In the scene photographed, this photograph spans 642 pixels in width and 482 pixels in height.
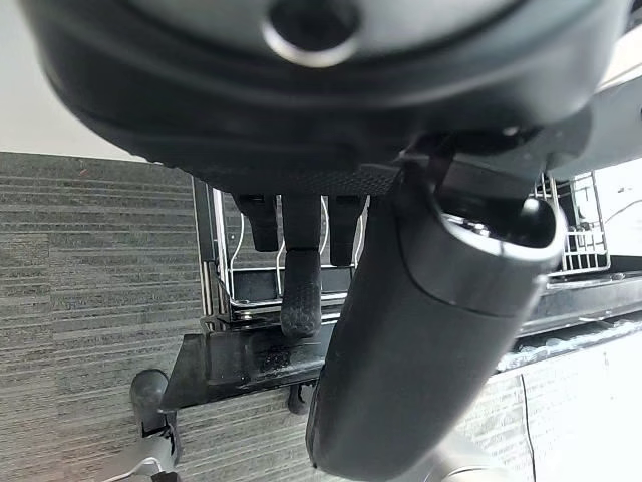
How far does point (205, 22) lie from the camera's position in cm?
3.8

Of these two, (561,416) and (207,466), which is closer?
(207,466)

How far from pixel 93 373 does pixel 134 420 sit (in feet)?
0.371

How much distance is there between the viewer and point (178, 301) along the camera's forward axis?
608 millimetres

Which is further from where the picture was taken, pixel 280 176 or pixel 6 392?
pixel 6 392

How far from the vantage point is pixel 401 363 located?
0.066 meters

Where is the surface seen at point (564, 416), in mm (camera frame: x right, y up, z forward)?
(778, -555, 1035)

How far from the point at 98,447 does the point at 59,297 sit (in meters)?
0.273

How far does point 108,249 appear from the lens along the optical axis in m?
0.575

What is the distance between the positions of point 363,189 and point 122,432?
0.699m

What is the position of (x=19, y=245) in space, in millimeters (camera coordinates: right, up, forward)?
(-554, 14, 525)

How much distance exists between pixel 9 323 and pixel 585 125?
0.765 metres

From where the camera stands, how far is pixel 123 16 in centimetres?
3.7

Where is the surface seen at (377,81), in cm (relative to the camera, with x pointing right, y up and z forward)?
(0.6, 2.6, 4.5)

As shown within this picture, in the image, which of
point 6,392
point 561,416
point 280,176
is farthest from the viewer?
point 561,416

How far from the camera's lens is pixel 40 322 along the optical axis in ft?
1.717

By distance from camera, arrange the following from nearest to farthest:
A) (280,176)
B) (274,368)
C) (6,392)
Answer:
(280,176) < (274,368) < (6,392)

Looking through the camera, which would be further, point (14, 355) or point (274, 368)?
point (14, 355)

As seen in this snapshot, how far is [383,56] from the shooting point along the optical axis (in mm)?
43

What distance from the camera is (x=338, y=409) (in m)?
0.081

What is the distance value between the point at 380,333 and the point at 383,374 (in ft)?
0.036

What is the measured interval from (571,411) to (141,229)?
1415 millimetres

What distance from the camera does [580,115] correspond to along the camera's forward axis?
63mm
